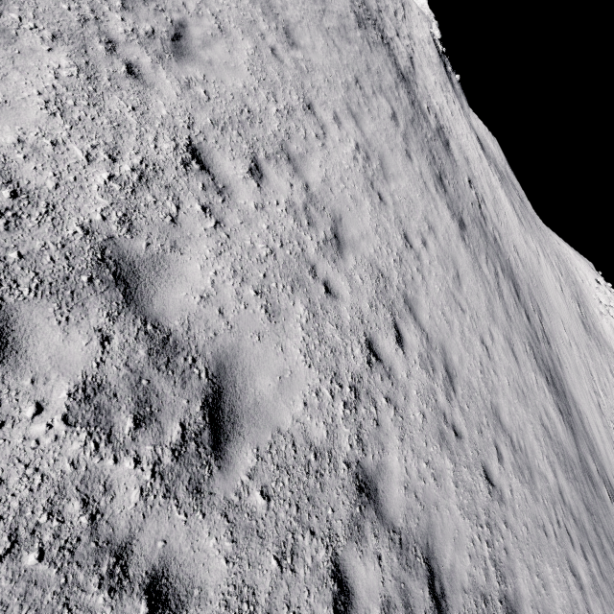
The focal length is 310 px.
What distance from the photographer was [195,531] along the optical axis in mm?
2670

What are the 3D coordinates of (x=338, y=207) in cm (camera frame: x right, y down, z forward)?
(66, -211, 652)

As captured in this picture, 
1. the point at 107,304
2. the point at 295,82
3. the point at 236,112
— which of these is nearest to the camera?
the point at 107,304

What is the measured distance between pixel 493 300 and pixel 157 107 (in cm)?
1230

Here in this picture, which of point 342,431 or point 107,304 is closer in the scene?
point 107,304

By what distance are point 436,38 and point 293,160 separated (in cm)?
3379

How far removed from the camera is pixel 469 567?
16.4 feet

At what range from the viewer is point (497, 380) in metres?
9.16

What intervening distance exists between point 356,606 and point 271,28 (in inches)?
425

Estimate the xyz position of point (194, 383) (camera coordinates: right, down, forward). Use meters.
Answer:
(-1.17, 0.79, 3.19)

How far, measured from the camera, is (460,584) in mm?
4695

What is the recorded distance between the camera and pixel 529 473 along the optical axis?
823 centimetres

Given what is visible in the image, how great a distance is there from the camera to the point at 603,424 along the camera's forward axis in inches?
806

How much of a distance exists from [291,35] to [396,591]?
11.4 metres

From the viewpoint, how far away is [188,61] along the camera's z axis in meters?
5.01

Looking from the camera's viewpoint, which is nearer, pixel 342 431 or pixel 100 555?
pixel 100 555

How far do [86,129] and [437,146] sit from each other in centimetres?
1534

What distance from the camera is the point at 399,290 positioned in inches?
278

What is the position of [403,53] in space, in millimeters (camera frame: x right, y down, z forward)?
(5486, -14439, 17469)

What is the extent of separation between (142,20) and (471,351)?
987 cm

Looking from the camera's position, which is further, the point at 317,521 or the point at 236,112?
the point at 236,112

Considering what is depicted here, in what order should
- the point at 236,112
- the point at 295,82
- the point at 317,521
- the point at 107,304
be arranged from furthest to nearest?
the point at 295,82, the point at 236,112, the point at 317,521, the point at 107,304

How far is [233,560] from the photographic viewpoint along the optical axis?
9.11ft
